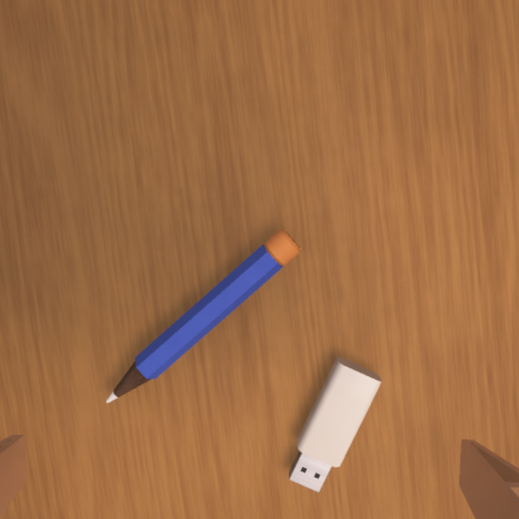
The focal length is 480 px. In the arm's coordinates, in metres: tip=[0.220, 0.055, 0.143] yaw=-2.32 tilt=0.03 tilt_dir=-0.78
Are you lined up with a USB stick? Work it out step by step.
USB stick: pixel (333, 422)
Where the gripper would land: (255, 374)
Error right in the picture ≈ 0.028 m
Error up in the picture ≈ -0.014 m
Picture right, in the arm's axes = (cos(yaw), sin(yaw)) = (cos(-2.32), sin(-2.32)) = (-0.681, -0.732)
Picture up, in the arm's axes = (-sin(yaw), cos(yaw)) = (0.732, -0.681)
Move = error right · picture right + error up · picture up = 0.028 · (-0.681, -0.732) + (-0.014) · (0.732, -0.681) = (-0.029, -0.011) m
Target = tip + move = (0.220, 0.055) + (-0.029, -0.011) = (0.191, 0.044) m
Distance to move = √((-0.029)² + (-0.011)²) = 0.031 m
Lined up (within 0.02 m)? 0.031 ≥ 0.02, so no
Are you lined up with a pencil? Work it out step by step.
Pencil: pixel (208, 311)
Where the gripper would land: (255, 374)
Error right in the picture ≈ -0.015 m
Error up in the picture ≈ 0.025 m
Picture right, in the arm's axes = (cos(yaw), sin(yaw)) = (cos(-2.32), sin(-2.32)) = (-0.681, -0.732)
Picture up, in the arm's axes = (-sin(yaw), cos(yaw)) = (0.732, -0.681)
Move = error right · picture right + error up · picture up = -0.015 · (-0.681, -0.732) + 0.025 · (0.732, -0.681) = (0.029, -0.006) m
Target = tip + move = (0.220, 0.055) + (0.029, -0.006) = (0.249, 0.049) m
Distance to move = √(0.029² + (-0.006)²) = 0.030 m
Lined up (within 0.02 m)? 0.030 ≥ 0.02, so no
